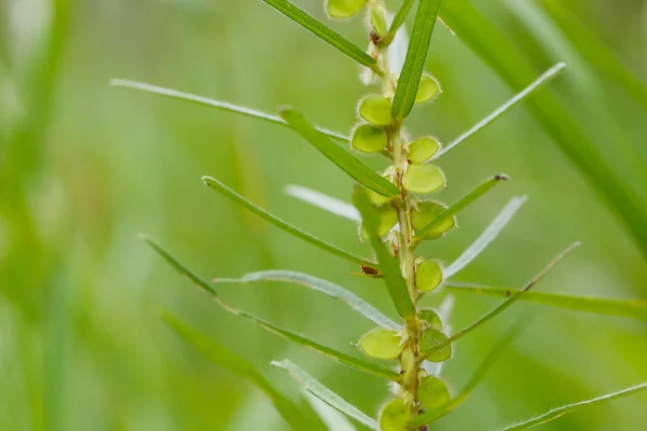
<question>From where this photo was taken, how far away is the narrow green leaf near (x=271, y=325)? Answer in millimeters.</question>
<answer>approx. 151mm</answer>
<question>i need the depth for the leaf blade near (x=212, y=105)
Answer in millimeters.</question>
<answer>approx. 158mm</answer>
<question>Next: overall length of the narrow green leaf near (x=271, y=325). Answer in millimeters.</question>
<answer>approx. 33mm</answer>
